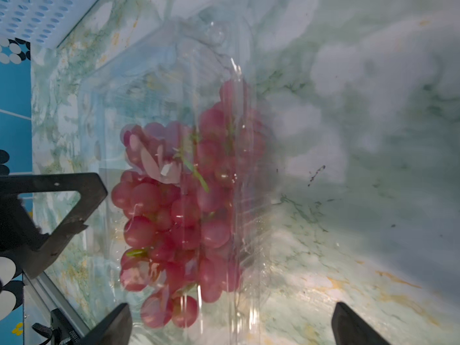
the pale blue perforated basket seen at (29,19) distance (gripper tips): 399 mm.
